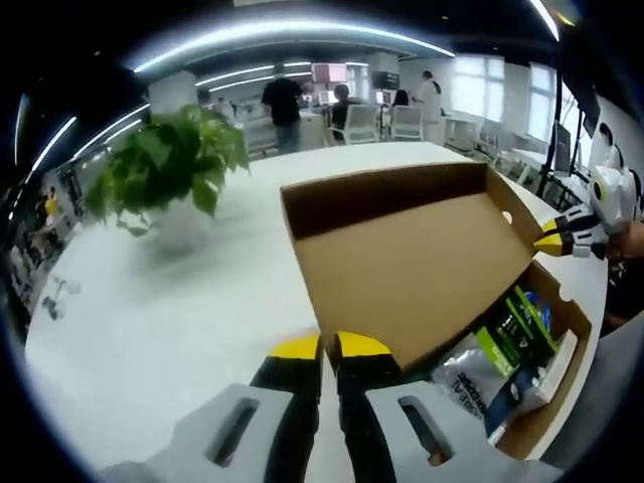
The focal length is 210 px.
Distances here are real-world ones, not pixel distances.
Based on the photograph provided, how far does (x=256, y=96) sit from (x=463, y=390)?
223.06 inches

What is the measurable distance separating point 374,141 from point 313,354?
2.948m

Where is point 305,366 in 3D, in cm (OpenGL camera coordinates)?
(-1.0, -5.3, -7.8)

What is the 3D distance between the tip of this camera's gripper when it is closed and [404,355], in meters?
0.064

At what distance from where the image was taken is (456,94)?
11.622 ft

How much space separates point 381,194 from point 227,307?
265mm

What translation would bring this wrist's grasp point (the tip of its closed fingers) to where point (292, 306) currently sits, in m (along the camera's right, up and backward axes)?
(-0.050, -0.042, -0.161)

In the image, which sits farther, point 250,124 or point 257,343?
point 250,124

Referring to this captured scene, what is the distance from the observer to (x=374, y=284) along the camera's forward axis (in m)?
0.162

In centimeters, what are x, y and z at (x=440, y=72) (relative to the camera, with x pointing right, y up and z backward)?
(281.2, 425.3, -360.1)

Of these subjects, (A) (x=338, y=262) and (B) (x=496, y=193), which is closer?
(A) (x=338, y=262)

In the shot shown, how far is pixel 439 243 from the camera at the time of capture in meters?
0.191

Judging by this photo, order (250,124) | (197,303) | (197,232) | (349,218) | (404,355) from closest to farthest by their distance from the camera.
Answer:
(404,355)
(349,218)
(197,303)
(197,232)
(250,124)

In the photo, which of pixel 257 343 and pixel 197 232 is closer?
pixel 257 343

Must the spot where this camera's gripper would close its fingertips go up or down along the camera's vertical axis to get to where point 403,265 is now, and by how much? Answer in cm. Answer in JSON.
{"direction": "up", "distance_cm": 2.9}

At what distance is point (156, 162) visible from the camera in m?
0.214

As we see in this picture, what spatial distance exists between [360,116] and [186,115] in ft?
8.161

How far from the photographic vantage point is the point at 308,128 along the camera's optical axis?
2629 millimetres

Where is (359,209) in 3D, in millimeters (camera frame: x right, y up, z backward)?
(28, 28, -194)

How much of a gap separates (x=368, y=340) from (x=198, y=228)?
1.393 ft

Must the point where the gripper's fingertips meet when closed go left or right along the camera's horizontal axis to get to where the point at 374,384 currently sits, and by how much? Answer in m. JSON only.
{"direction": "right", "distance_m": 0.019}

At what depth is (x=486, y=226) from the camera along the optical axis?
0.213m

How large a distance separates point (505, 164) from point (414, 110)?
63.84 inches

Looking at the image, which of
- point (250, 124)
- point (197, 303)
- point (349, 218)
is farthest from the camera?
point (250, 124)

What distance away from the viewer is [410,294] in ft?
0.522

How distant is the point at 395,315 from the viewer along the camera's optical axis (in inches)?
5.85

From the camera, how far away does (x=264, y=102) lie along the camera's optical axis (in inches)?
82.72
